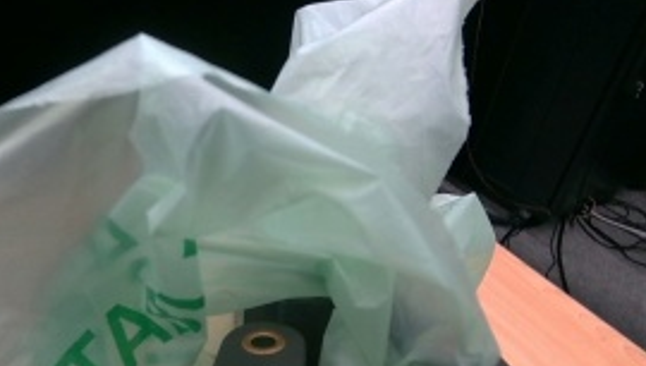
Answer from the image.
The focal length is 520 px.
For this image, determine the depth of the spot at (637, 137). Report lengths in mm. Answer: 1777 millimeters
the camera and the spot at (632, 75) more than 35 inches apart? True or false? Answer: True
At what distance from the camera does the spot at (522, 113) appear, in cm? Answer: 162.2 centimeters
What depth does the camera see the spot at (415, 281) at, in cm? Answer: 7.0 centimeters
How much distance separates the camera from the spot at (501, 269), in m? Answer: 0.596 meters
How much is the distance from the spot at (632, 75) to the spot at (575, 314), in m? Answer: 1.155 meters
